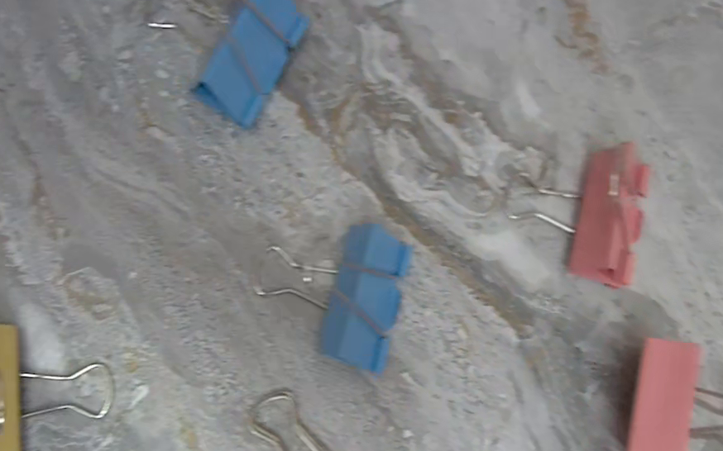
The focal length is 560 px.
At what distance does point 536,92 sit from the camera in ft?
0.85

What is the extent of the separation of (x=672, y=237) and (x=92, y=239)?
246 millimetres

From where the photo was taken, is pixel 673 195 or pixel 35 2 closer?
pixel 35 2

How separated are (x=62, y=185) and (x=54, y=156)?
11 millimetres

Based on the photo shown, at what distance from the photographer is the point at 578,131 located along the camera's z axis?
25.9 centimetres

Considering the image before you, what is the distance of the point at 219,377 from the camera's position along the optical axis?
0.21 m

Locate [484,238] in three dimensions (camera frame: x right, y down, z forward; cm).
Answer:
(5.1, 0.7, 24.1)

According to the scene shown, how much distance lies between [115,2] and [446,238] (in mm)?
159

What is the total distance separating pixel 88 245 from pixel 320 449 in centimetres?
11.7

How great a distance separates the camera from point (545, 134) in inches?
10.08

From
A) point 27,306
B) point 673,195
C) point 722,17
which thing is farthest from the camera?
point 722,17

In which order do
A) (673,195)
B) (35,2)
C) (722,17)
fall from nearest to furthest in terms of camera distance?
1. (35,2)
2. (673,195)
3. (722,17)

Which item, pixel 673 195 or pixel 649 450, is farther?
pixel 673 195

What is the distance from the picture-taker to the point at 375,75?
0.813 ft

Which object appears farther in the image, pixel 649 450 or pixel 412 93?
pixel 412 93

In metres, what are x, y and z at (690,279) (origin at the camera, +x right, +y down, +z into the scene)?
(0.145, 0.025, 0.254)

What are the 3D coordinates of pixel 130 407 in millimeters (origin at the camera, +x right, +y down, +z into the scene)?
(-89, 66, 201)

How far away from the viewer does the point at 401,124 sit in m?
0.24

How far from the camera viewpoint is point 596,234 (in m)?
0.24

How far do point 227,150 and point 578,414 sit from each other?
17.9 cm

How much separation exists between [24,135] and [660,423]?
267 mm

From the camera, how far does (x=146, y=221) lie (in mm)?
218

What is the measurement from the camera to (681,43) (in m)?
0.28
